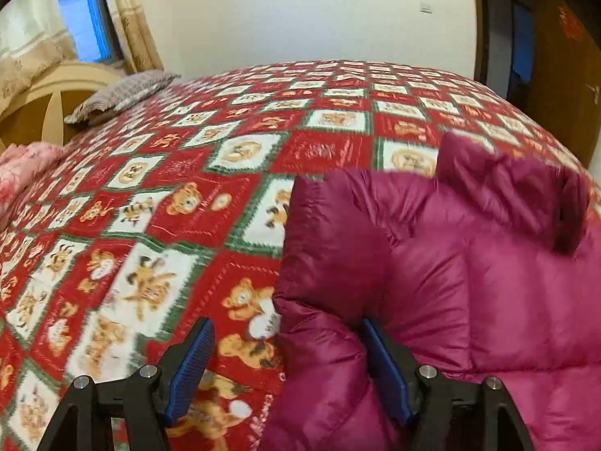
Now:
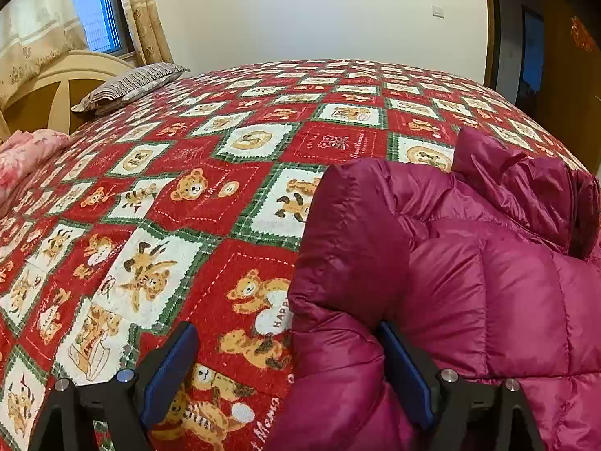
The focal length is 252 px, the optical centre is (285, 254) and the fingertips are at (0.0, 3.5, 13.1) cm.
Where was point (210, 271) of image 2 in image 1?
[207, 282]
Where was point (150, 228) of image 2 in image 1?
[149, 243]
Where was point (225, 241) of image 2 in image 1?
[219, 252]
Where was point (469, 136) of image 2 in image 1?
[452, 141]
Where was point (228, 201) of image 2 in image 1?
[221, 214]
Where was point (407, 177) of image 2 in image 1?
[388, 184]
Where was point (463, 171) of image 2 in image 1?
[446, 174]
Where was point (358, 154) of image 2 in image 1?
[344, 161]
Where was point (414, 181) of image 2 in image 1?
[394, 188]
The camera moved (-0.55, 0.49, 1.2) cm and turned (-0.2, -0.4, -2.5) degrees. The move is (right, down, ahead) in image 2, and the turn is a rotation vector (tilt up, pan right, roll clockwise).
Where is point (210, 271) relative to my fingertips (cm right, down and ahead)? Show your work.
In image 1: (207, 282)
Lens distortion: small
Corrected for the turn = (207, 282) rotated by (0.2, 0.4, 2.5) degrees = (208, 278)
Shift in y = 278 - 271 = 7 px, too small to triangulate
Estimated depth ≈ 14.4 cm
Right of the camera = (x - centre x) * depth / focal length = (210 - 285) * 14.4 / 252 = -4.3 cm
Down from the camera = (y - centre y) * depth / focal length = (271 - 254) * 14.4 / 252 = 1.0 cm
Offset = (right, down, depth) - fingertips = (-4.3, 1.0, 14.4) - (0.0, 3.5, 13.1) = (-4.3, -2.5, 1.3) cm
Between the fingers? no
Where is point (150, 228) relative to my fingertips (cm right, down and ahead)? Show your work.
In image 1: (149, 243)
Lens distortion: too large to triangulate
Estimated depth ≈ 17.8 cm
Right of the camera ≈ -10.7 cm
Down from the camera ≈ -2.0 cm
Offset = (right, down, depth) - fingertips = (-10.7, -2.0, 17.8) - (0.0, 3.5, 13.1) = (-10.7, -5.5, 4.7) cm
Between the fingers? no
